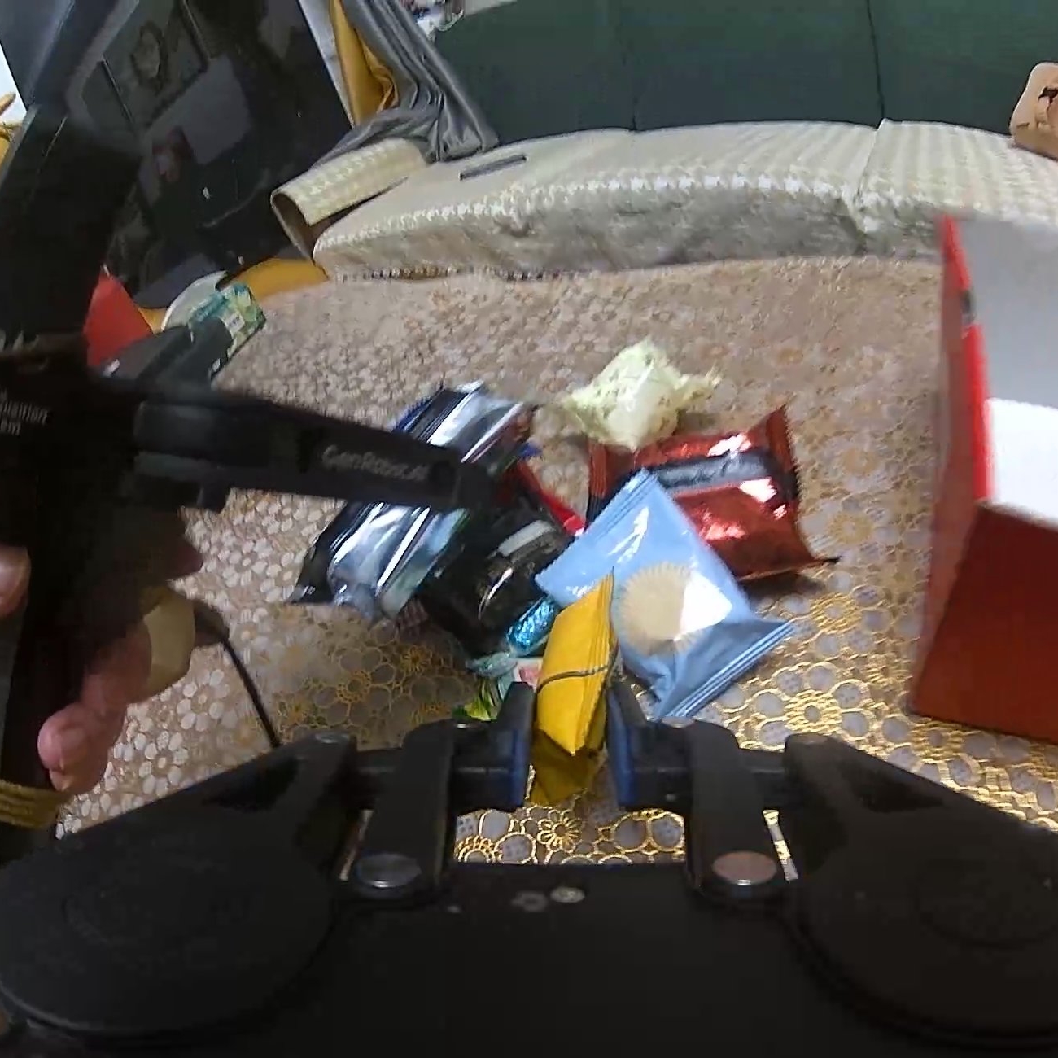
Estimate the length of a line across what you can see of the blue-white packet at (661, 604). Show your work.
True size ≈ 8.1 cm
Edge pixels: (588, 526), (732, 681)
Size in the image = √((732 - 588)² + (681 - 526)²) = 212 px
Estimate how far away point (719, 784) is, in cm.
8.0
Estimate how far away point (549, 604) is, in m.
0.248
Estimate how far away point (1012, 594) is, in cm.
12.2
